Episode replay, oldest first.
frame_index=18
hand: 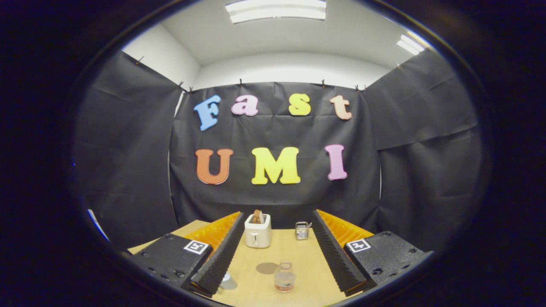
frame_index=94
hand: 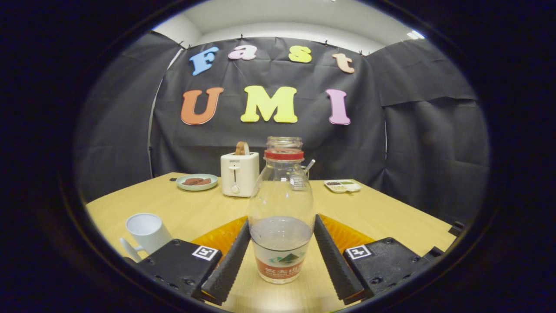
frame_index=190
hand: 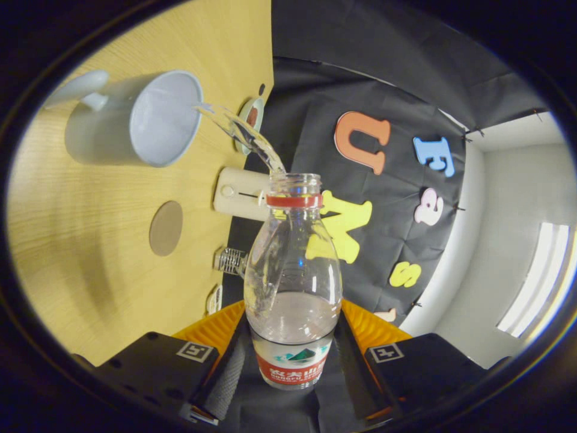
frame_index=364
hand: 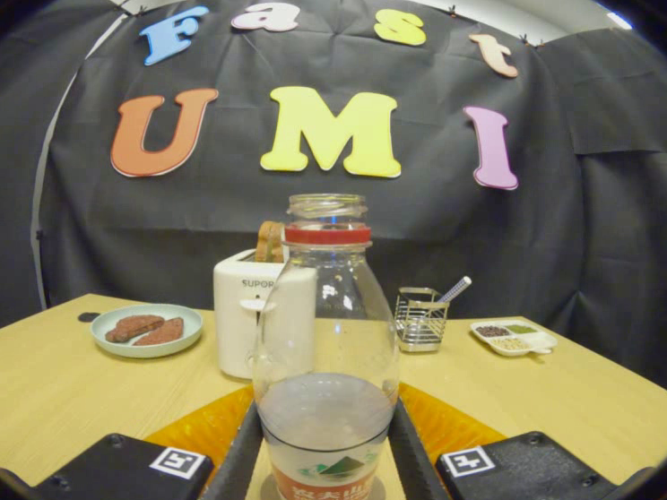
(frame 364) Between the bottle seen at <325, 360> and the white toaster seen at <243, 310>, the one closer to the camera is the bottle.
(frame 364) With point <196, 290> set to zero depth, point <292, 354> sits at -54.2 cm.
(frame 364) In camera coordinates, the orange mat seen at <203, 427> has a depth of 8.4 cm.
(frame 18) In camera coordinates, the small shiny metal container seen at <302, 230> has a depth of 66.3 cm.
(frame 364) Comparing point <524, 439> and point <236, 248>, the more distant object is point <236, 248>.
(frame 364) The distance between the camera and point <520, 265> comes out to 73.7 cm.
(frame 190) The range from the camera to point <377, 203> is 91.5 cm.
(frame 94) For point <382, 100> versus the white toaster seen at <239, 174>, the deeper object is point <382, 100>.
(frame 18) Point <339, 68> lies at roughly 125.2 cm from the camera.
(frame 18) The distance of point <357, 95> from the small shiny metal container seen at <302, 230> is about 147.7 cm.
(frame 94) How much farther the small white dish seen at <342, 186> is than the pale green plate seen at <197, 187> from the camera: 12.0 cm.
